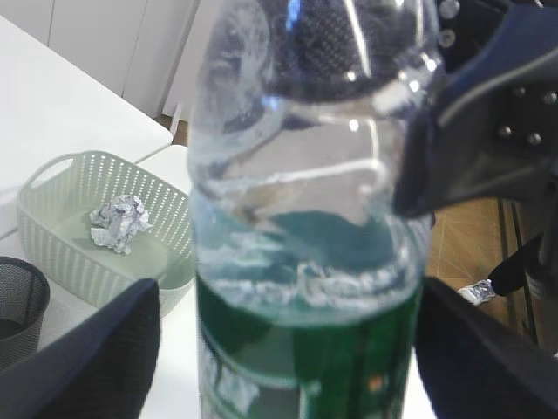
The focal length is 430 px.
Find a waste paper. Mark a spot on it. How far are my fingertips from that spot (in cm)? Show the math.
Where the fingertips would meet: at (287, 308), depth ≈ 12.0 cm
Waste paper: at (119, 223), depth ≈ 53.4 cm
Ahead = object depth − fingertip depth = 53.4 − 12.0 = 41.4 cm
Right of the fingertips ≈ -20.0 cm
Down from the fingertips ≈ 0.3 cm
Distance = √(ahead² + right² + down²) = √(41.4² + (-20.0)² + 0.3²) = 46.0 cm
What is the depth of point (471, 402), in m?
0.088
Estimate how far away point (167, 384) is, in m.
0.468
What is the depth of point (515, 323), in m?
2.512
